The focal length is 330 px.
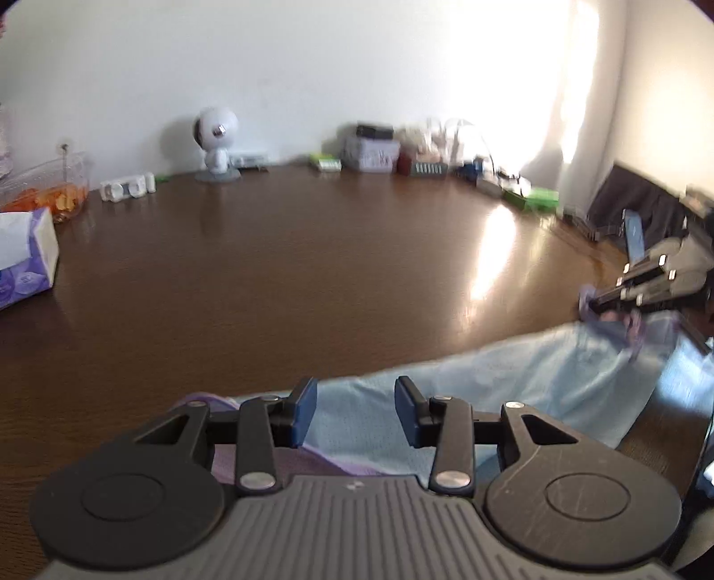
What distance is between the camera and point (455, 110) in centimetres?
73.6

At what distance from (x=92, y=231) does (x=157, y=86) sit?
32.2 centimetres

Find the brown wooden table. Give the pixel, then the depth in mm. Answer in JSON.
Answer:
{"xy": [290, 267], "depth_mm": 325}

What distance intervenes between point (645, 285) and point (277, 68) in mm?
697

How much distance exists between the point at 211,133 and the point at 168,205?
0.15 metres

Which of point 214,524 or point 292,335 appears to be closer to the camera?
point 214,524

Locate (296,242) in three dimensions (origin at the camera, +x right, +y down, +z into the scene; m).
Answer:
(-0.071, -0.068, 0.365)

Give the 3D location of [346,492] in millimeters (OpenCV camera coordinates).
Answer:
(-3, 37, 58)

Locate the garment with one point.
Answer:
(513, 378)

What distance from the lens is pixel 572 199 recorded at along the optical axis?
114.3cm

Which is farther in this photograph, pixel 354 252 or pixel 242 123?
pixel 242 123

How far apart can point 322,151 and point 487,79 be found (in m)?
0.51

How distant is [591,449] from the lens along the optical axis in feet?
0.20

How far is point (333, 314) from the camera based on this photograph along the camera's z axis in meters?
0.28

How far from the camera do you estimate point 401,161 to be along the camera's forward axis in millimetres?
679

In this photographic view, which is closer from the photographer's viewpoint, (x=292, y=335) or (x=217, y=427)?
(x=217, y=427)

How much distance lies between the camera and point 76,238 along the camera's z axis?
326mm

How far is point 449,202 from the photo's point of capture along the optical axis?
0.56 m

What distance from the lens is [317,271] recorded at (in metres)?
0.33
